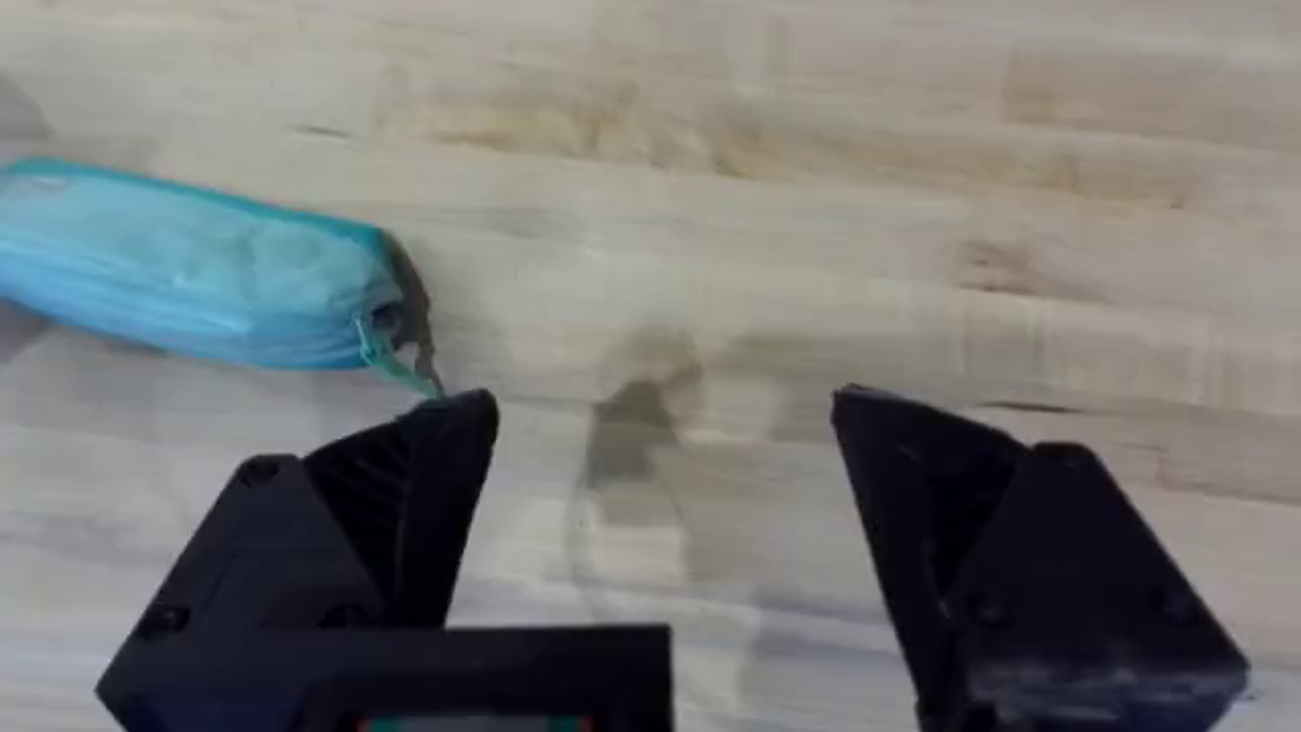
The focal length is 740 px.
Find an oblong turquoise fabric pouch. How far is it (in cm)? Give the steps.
Position in the image: (206, 273)
Edges: (188, 352), (219, 194)
Span in pixels = sqrt((219 - 188)^2 + (352 - 194)^2) = 161 px
True span ≈ 8.2 cm
Distance = focal length * true span / span in pixels = 740 * 8.2 / 161 = 37.7 cm
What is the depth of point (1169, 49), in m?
0.39
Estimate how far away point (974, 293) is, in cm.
38.9
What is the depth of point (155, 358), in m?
0.41
